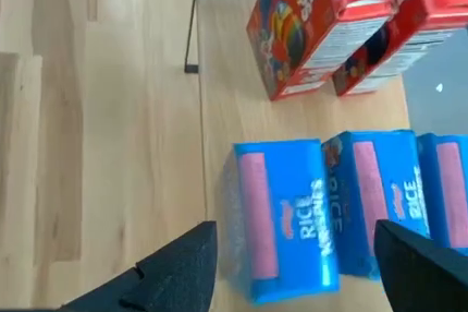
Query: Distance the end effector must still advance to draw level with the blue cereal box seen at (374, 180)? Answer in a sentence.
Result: That'd be 6.3 centimeters.
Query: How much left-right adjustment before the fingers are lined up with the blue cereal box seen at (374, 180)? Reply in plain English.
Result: Roughly 4.1 centimeters to the right for the blue cereal box seen at (374, 180).
